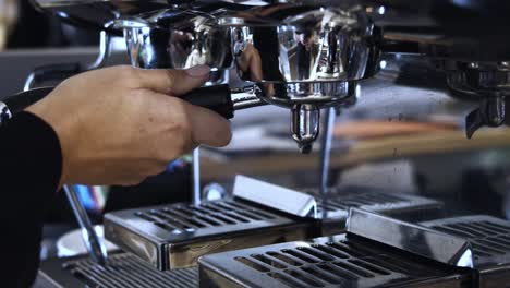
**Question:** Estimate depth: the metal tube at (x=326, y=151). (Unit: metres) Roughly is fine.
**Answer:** Roughly 1.09 metres from the viewpoint.

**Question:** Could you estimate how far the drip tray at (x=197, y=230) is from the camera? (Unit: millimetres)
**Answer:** The depth is 894 millimetres.

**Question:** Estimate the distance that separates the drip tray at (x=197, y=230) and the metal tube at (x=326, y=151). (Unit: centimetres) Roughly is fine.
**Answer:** They're about 22 centimetres apart.

